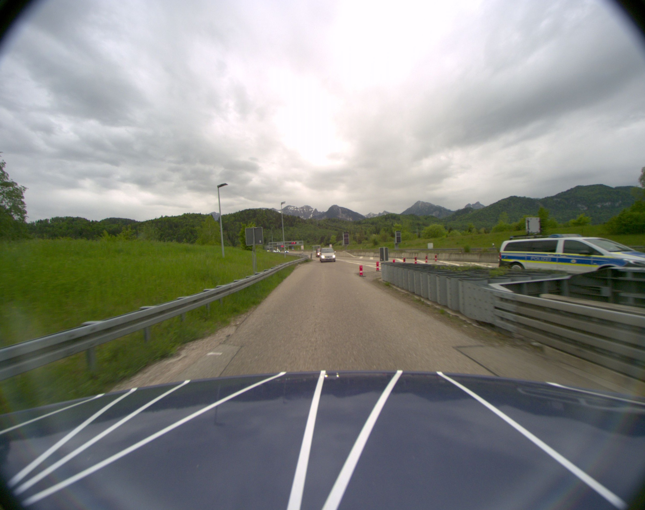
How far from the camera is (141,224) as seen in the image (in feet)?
89.2

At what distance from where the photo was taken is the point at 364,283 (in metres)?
12.0

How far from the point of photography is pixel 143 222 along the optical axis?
28.1 m

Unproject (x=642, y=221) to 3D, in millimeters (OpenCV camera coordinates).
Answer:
(39158, -4388, 27796)

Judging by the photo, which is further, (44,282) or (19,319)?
(44,282)

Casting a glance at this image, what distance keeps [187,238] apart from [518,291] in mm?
40210

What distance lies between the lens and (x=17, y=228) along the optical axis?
23803 millimetres

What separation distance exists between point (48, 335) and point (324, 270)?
17.3 meters

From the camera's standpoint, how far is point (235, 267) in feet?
50.7

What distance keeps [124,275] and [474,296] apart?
1025 cm

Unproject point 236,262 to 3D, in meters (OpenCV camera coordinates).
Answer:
(-6.87, 0.35, 17.77)

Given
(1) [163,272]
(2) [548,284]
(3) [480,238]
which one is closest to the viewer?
(2) [548,284]

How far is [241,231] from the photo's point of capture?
145ft

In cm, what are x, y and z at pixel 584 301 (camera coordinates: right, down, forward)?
(545, 93, 474)

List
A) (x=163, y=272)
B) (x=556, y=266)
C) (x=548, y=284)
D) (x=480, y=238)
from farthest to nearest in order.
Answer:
(x=480, y=238), (x=556, y=266), (x=163, y=272), (x=548, y=284)

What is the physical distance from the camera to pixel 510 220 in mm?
58164

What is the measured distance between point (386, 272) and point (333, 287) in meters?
2.64

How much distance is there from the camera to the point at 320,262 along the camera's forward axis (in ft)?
97.8

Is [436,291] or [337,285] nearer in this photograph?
[436,291]

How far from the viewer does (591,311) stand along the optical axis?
15.3ft

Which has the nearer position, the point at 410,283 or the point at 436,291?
the point at 436,291

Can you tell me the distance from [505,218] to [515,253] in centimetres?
6030

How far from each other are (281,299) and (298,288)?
8.29 feet
